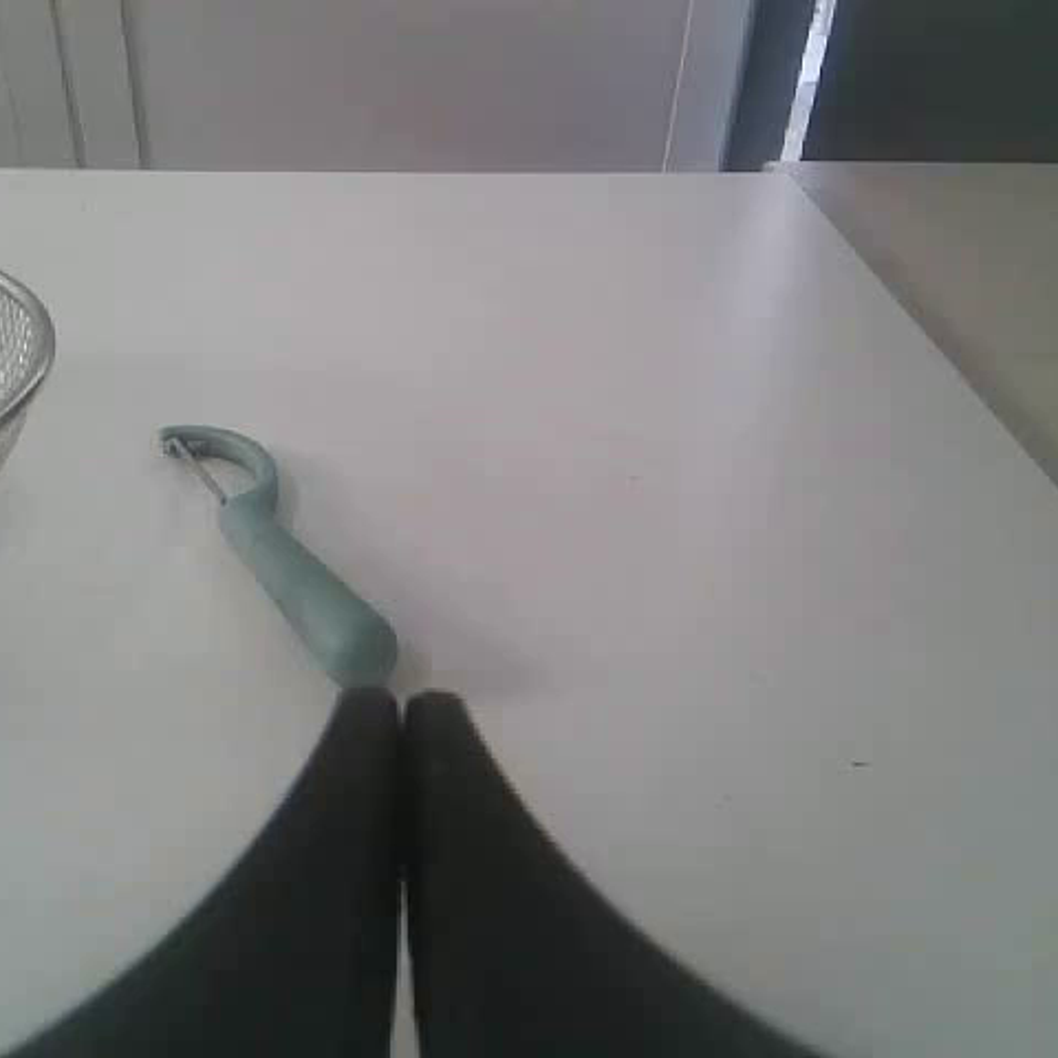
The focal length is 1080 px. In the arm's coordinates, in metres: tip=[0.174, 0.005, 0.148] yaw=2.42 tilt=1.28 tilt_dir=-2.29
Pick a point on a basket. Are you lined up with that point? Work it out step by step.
Basket: at (23, 397)
Spot straight below the gripper: below the picture
Error right in the picture ≈ -0.117 m
Error up in the picture ≈ 0.219 m
Picture right, in the arm's axes = (cos(yaw), sin(yaw)) = (cos(2.42), sin(2.42)) = (-0.751, 0.661)
Picture up, in the arm's axes = (-sin(yaw), cos(yaw)) = (-0.661, -0.751)
Move = error right × picture right + error up × picture up = -0.117 × (-0.751, 0.661) + 0.219 × (-0.661, -0.751) = (-0.057, -0.242) m
Target = tip + move = (0.174, 0.005) + (-0.057, -0.242) = (0.117, -0.237) m
Distance to move = √((-0.057)² + (-0.242)²) = 0.249 m
Lined up (within 0.02 m)? 0.249 ≥ 0.02, so no
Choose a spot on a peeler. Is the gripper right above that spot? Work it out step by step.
Peeler: at (287, 563)
Spot straight below the gripper: below the picture
Error right in the picture ≈ -0.034 m
Error up in the picture ≈ 0.199 m
Picture right, in the arm's axes = (cos(yaw), sin(yaw)) = (cos(2.42), sin(2.42)) = (-0.751, 0.661)
Picture up, in the arm's axes = (-sin(yaw), cos(yaw)) = (-0.661, -0.751)
Move = error right × picture right + error up × picture up = -0.034 × (-0.751, 0.661) + 0.199 × (-0.661, -0.751) = (-0.106, -0.172) m
Target = tip + move = (0.174, 0.005) + (-0.106, -0.172) = (0.068, -0.167) m
Distance to move = √((-0.106)² + (-0.172)²) = 0.202 m
Lined up (within 0.02 m)? 0.202 ≥ 0.02, so no
